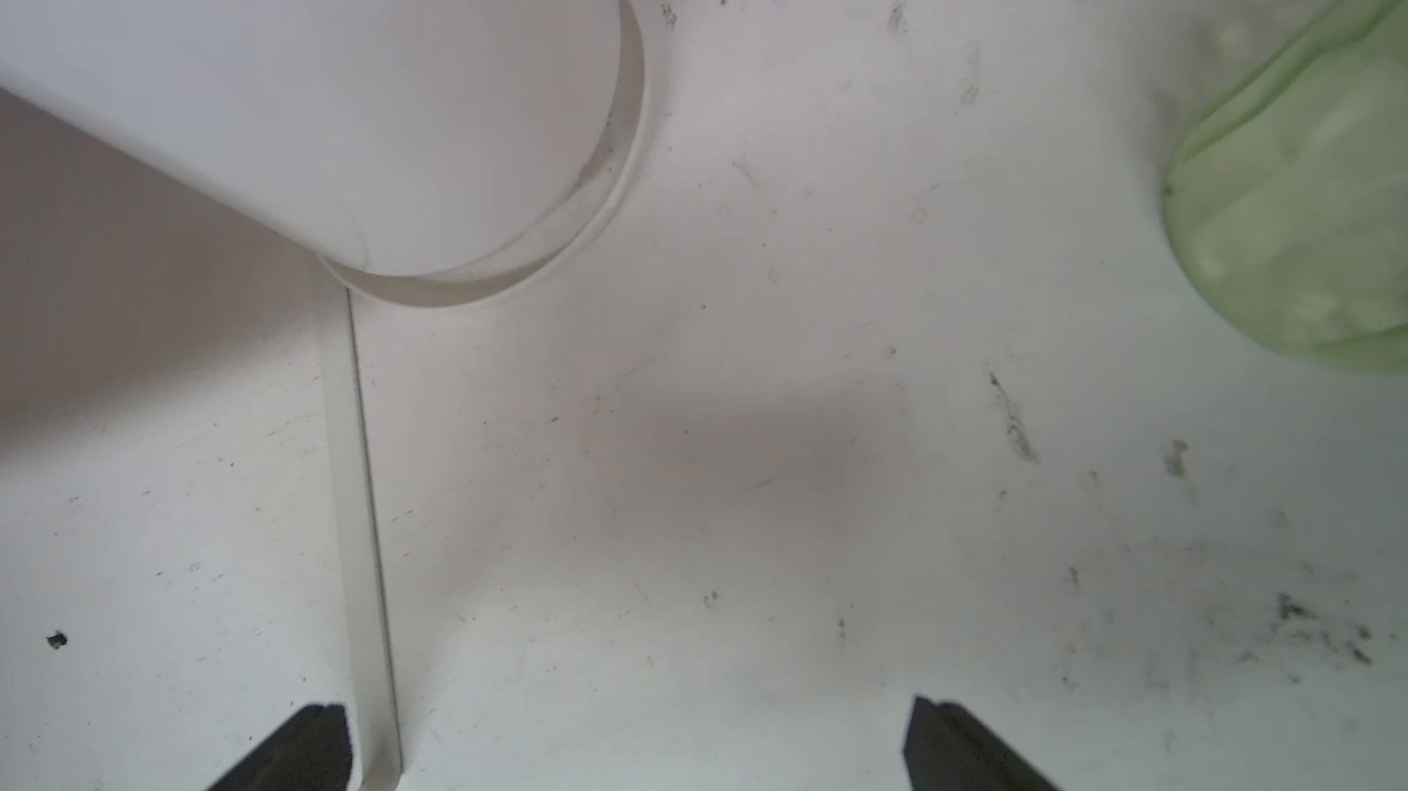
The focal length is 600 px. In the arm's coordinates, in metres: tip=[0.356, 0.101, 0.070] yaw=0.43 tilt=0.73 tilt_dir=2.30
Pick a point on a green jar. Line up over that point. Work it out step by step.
Green jar: pixel (1320, 172)
Going straight down, the gripper lands at: (688, 660)
Gap right in the picture ≈ 0.123 m
Gap up in the picture ≈ 0.091 m
Picture right, in the arm's axes = (cos(yaw), sin(yaw)) = (cos(0.43), sin(0.43)) = (0.909, 0.417)
Picture up, in the arm's axes = (-sin(yaw), cos(yaw)) = (-0.417, 0.909)
Move = gap right × picture right + gap up × picture up = 0.123 × (0.909, 0.417) + 0.091 × (-0.417, 0.909) = (0.074, 0.134) m
Goal = tip + move = (0.356, 0.101) + (0.074, 0.134) = (0.430, 0.235) m
Length of the move = √(0.074² + 0.134²) = 0.153 m
Lined up before moving (within 0.02 m)? 0.153 ≥ 0.02, so no
